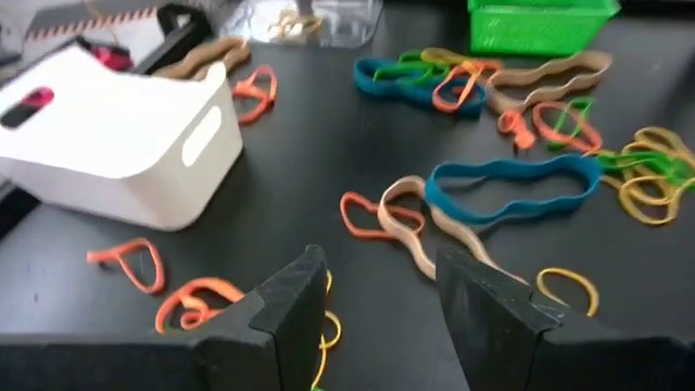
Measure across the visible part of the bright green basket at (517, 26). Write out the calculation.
Actual size ≈ 13.6 cm
Edge pixels: (471, 27), (599, 27)
Size in pixels = 599 - 471 = 128 px
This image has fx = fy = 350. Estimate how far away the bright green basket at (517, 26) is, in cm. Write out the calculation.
Distance = focal length · actual size / size in pixels = 350 · 13.6 / 128 = 37.2 cm
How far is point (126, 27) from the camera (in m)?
2.435
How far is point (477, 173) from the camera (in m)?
0.308
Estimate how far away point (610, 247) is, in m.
0.264
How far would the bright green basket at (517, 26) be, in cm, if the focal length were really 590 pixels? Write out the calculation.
Distance = focal length · actual size / size in pixels = 590 · 13.6 / 128 = 62.7 cm
